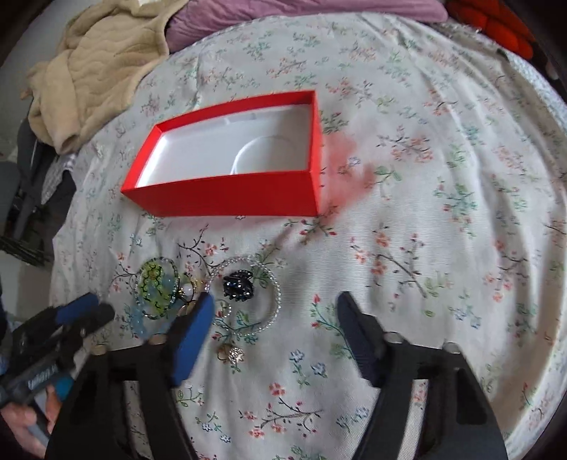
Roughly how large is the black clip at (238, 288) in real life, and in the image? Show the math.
True size ≈ 2.4 cm
Edge pixels: (237, 270), (239, 300)
Size in pixels = √((239 - 237)² + (300 - 270)²) = 30 px
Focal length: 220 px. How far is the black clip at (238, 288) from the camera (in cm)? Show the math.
Depth = focal length × true size / size in pixels = 220 × 2.4 / 30 = 17.6 cm
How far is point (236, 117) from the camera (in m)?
0.183
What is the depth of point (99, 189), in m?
0.297
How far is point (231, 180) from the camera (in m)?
0.137
